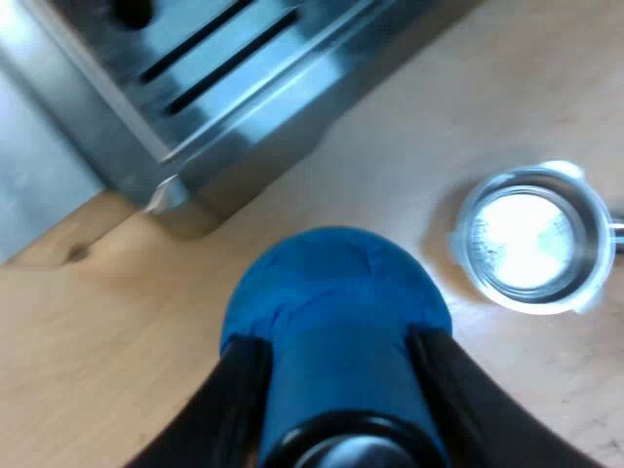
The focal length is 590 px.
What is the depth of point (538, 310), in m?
0.245
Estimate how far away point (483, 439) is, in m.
0.079
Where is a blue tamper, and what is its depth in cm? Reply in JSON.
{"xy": [337, 293], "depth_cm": 11.2}
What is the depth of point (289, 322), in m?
0.109
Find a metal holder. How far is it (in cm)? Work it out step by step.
Pixel: (531, 238)
Endpoints: (481, 293), (594, 190)
Size in the image = √((594 - 481)² + (293 - 190)²) = 153 px
Actual size ≈ 6.0 cm
Depth = focal length · actual size / size in the image = 590 · 6.0 / 153 = 23.1 cm
